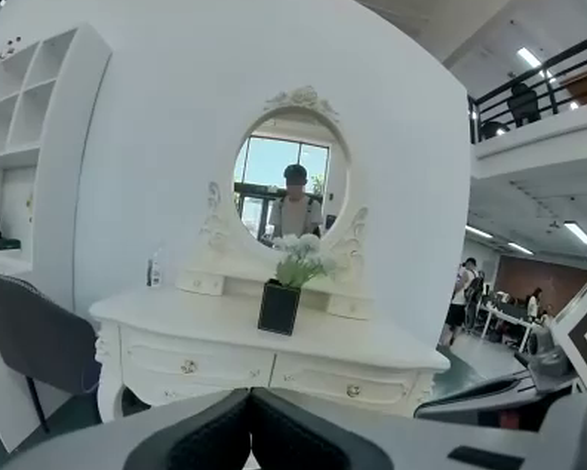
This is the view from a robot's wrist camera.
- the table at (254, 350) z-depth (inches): 18
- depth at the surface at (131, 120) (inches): 32
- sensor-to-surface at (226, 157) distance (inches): 33
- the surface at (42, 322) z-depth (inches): 13
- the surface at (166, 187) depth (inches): 33
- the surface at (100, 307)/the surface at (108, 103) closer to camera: surface at (100, 307)
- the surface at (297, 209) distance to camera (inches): 36
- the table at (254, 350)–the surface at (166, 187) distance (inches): 29
